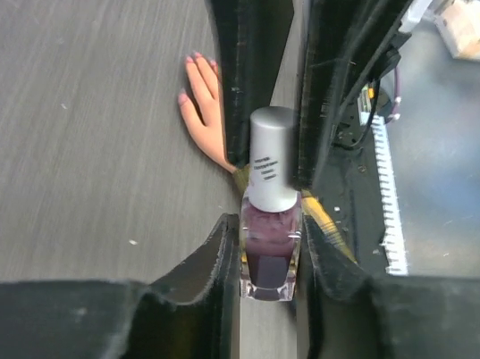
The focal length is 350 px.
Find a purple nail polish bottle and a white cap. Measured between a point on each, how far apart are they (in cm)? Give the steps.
Purple nail polish bottle: at (270, 219), depth ~ 11.0 cm
White cap: at (270, 190), depth ~ 10.5 cm
Offset in the image plane ~ 0.9 cm
Depth offset = 11.0 - 10.5 = 0.5 cm
Total distance = sqrt(offset in the image plane**2 + depth offset**2) = sqrt(0.9**2 + 0.5**2) = 1.0 cm
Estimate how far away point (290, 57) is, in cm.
52.7
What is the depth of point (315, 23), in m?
0.08
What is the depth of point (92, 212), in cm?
34.2
